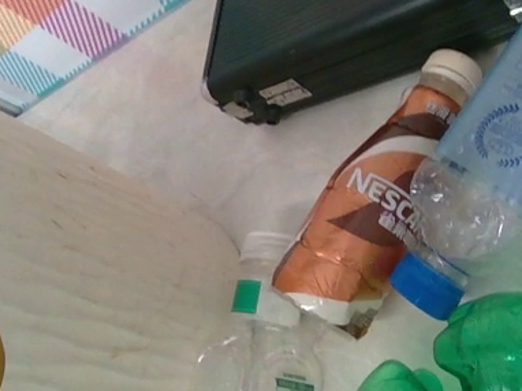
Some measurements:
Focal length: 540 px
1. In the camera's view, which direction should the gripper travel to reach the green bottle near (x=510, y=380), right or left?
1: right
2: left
1
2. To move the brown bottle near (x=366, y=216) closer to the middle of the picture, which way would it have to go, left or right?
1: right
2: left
2
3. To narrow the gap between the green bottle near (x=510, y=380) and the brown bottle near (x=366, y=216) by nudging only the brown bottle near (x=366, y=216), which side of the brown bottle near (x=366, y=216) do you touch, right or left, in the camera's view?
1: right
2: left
2
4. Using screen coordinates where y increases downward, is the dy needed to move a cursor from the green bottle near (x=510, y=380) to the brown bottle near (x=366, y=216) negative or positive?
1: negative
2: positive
1
